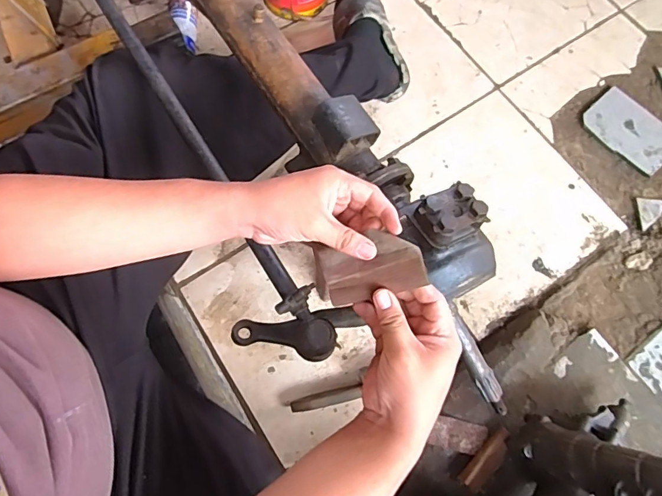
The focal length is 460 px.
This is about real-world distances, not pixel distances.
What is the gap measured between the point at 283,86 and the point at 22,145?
12.63 inches

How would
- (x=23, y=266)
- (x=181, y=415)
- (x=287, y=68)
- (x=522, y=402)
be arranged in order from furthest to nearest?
(x=522, y=402) > (x=287, y=68) > (x=181, y=415) > (x=23, y=266)

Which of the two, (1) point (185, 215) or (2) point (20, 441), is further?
(1) point (185, 215)

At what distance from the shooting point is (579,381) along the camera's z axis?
0.801m

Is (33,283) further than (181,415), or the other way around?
(181,415)

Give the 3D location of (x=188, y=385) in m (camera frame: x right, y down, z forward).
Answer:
(-0.175, 0.168, 0.568)

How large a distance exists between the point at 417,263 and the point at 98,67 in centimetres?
51.8

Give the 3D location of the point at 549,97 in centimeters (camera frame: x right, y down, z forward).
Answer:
(47.9, -33.2, 98.1)

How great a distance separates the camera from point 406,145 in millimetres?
951

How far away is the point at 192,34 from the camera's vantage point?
0.973 meters

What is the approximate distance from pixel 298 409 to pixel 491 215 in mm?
529

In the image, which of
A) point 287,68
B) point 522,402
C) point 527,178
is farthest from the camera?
point 527,178

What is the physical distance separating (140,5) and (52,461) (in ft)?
3.333

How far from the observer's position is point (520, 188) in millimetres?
924

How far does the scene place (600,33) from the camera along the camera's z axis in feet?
3.389

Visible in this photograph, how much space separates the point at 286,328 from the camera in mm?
553

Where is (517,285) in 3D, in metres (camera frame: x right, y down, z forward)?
(0.353, 0.070, 0.867)

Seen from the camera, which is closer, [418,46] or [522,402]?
[522,402]

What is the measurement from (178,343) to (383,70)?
0.619 m

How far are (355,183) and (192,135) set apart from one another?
0.259 m

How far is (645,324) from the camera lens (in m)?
0.838

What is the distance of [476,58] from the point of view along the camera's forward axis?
1.011 m

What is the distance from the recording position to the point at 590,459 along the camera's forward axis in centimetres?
62.4
